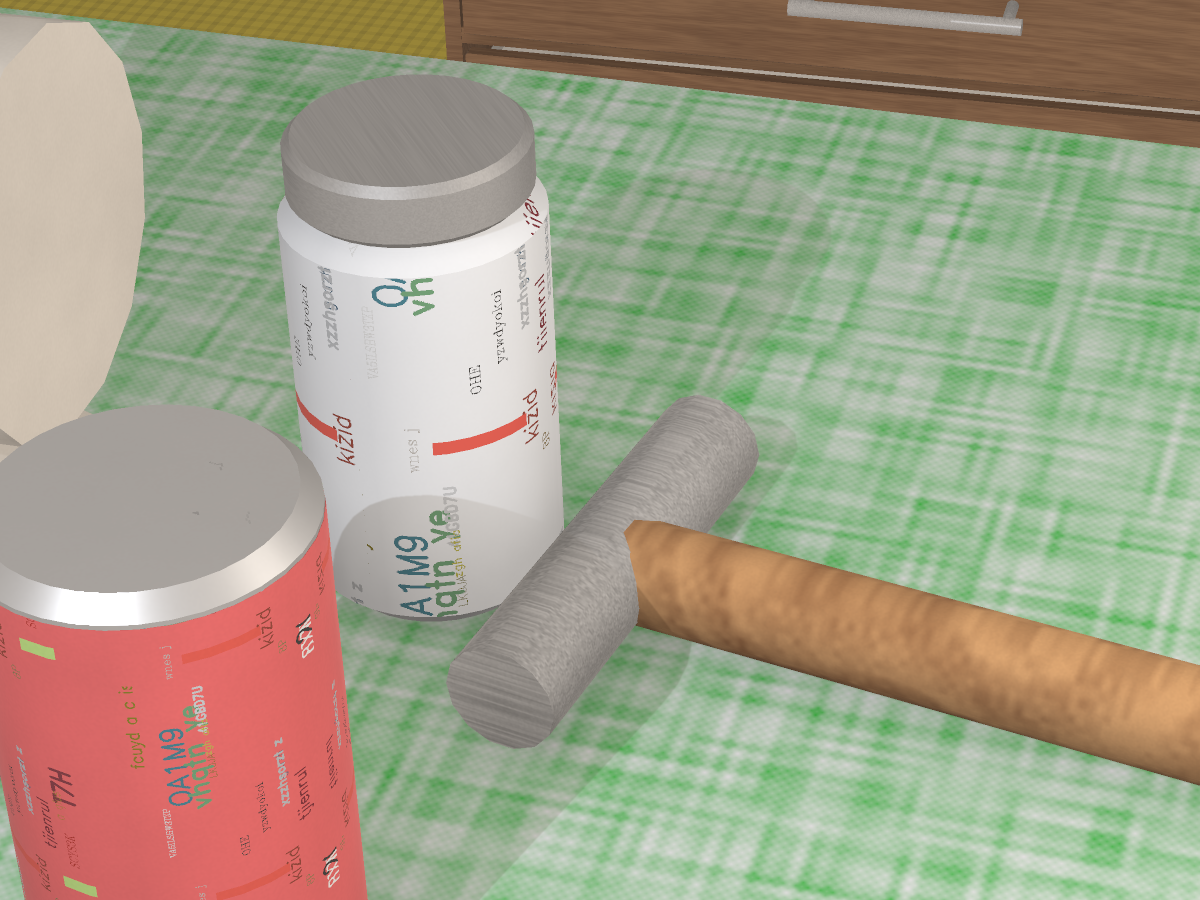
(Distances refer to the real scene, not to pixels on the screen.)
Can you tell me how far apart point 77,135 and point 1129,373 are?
29.6 cm

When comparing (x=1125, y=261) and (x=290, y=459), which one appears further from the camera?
(x=1125, y=261)

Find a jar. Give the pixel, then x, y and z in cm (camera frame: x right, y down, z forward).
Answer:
[423, 340], at (-3.9, -2.4, 63.0)

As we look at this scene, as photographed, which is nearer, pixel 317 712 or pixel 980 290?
pixel 317 712

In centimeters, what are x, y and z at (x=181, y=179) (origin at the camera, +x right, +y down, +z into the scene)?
(-12.5, -8.1, 86.3)

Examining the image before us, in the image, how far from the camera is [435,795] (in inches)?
24.85

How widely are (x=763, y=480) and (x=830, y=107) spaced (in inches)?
7.86

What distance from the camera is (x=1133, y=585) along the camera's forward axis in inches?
26.97

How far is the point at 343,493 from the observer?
2.170 feet

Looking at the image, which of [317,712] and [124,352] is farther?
[124,352]

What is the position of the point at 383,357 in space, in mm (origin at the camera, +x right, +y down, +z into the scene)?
(-47, -20, 634)

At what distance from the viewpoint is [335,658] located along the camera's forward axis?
53.2 cm

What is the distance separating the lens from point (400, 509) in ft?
2.154

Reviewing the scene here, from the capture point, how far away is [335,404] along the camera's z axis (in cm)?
64.7

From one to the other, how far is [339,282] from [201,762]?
0.148 m

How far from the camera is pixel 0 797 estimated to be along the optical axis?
635 mm

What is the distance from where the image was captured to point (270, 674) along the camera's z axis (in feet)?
1.674
